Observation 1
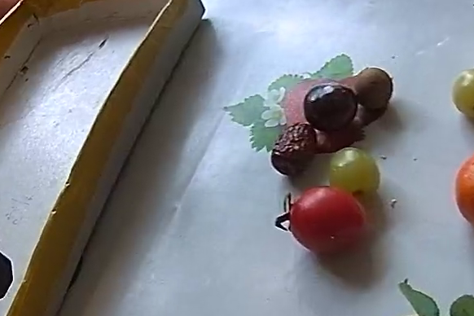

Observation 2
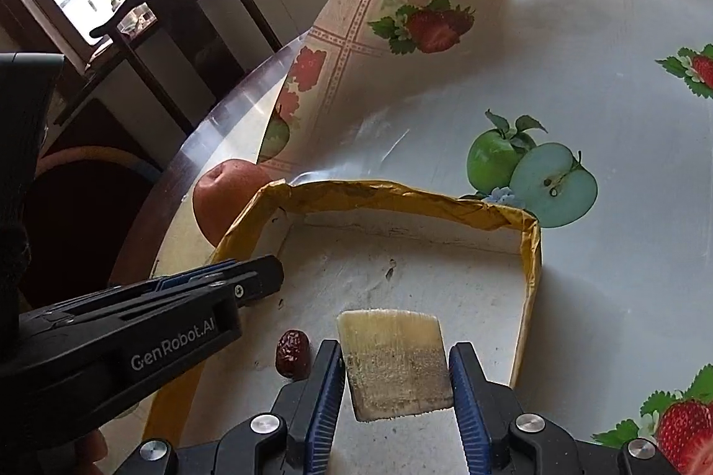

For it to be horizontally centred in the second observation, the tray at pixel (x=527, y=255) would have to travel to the left.
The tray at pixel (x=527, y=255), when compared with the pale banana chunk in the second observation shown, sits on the right.
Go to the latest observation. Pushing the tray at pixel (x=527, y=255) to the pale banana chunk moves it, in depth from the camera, closer
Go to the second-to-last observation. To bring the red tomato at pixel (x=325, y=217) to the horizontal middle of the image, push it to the left.
